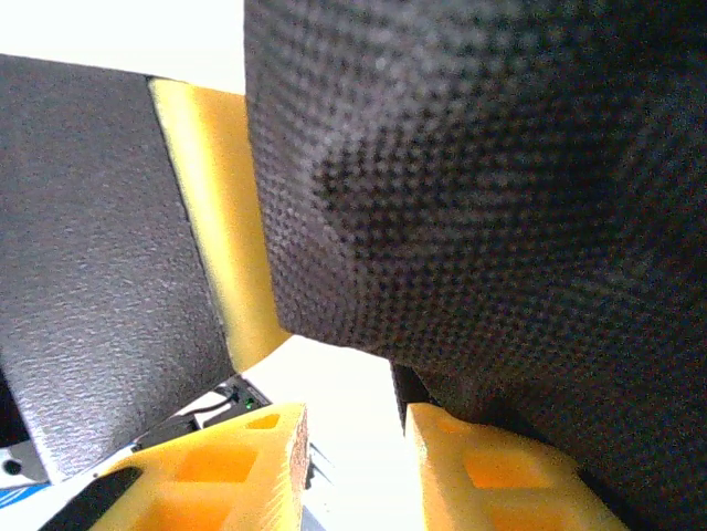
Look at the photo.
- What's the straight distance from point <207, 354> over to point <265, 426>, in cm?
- 3.1 cm
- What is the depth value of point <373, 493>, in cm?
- 35.8 cm
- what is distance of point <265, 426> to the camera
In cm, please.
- 7.9 cm
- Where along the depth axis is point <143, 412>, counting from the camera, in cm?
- 5.5 cm
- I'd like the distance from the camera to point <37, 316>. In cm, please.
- 5.1 cm
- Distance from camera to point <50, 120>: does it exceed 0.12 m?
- no
